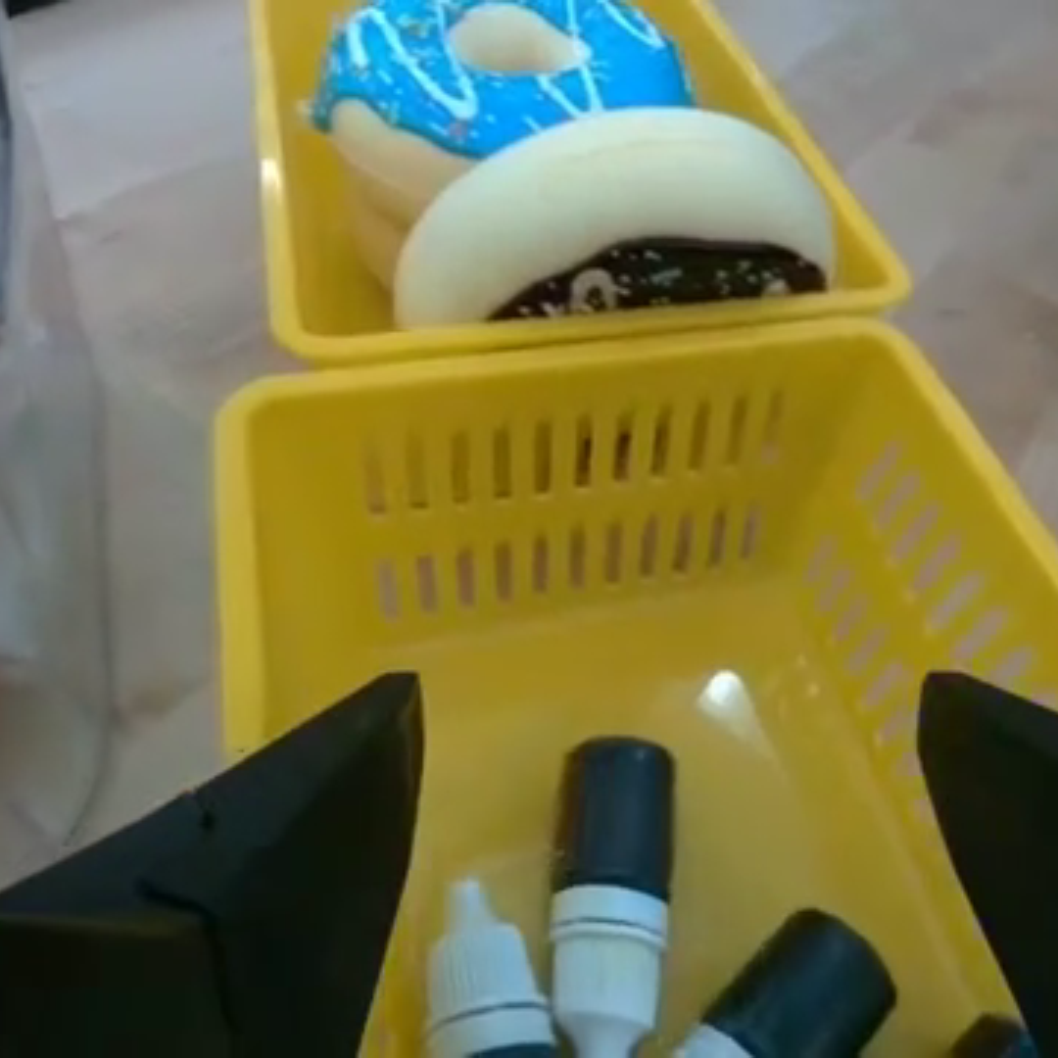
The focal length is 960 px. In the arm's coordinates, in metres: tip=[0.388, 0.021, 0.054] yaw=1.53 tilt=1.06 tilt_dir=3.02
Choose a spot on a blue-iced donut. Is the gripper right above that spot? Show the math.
Blue-iced donut: at (486, 72)
Going straight down, the gripper lands at: (609, 849)
Gap right in the picture ~ -0.031 m
Gap up in the picture ~ 0.145 m
Picture right, in the arm's axes = (cos(yaw), sin(yaw)) = (cos(1.53), sin(1.53)) = (0.041, 0.999)
Picture up, in the arm's axes = (-sin(yaw), cos(yaw)) = (-0.999, 0.041)
Move = gap right * picture right + gap up * picture up = -0.031 * (0.041, 0.999) + 0.145 * (-0.999, 0.041) = (-0.146, -0.025) m
Goal = tip + move = (0.388, 0.021) + (-0.146, -0.025) = (0.242, -0.004) m
Length of the move = sqrt((-0.146)**2 + (-0.025)**2) = 0.148 m
Lined up (within 0.02 m)? 0.148 >= 0.02, so no
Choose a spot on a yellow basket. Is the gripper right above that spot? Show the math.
Yellow basket: at (603, 504)
Going straight down, the gripper lands at: (609, 849)
Gap right in the picture ~ -0.001 m
Gap up in the picture ~ 0.059 m
Picture right, in the arm's axes = (cos(yaw), sin(yaw)) = (cos(1.53), sin(1.53)) = (0.041, 0.999)
Picture up, in the arm's axes = (-sin(yaw), cos(yaw)) = (-0.999, 0.041)
Move = gap right * picture right + gap up * picture up = -0.001 * (0.041, 0.999) + 0.059 * (-0.999, 0.041) = (-0.059, 0.001) m
Goal = tip + move = (0.388, 0.021) + (-0.059, 0.001) = (0.329, 0.022) m
Length of the move = sqrt((-0.059)**2 + 0.001**2) = 0.059 m
Lined up (within 0.02 m)? 0.059 >= 0.02, so no
